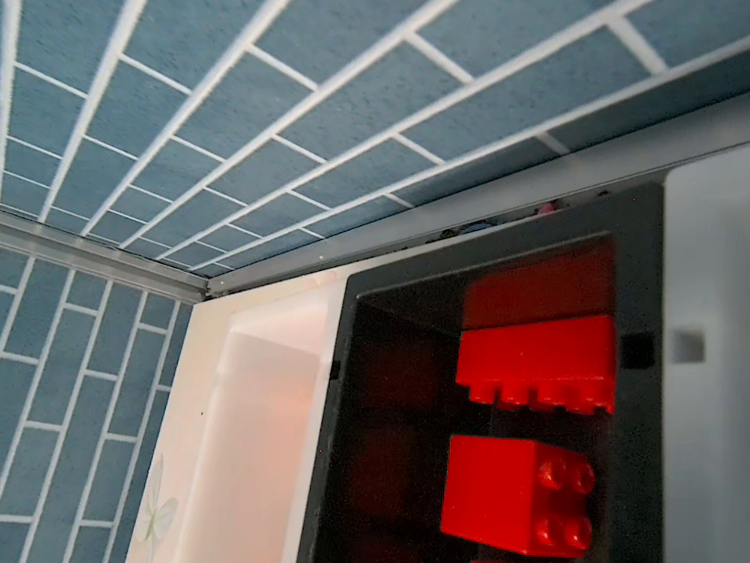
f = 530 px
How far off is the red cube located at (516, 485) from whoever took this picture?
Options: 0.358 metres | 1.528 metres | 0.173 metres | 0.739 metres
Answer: 0.173 metres
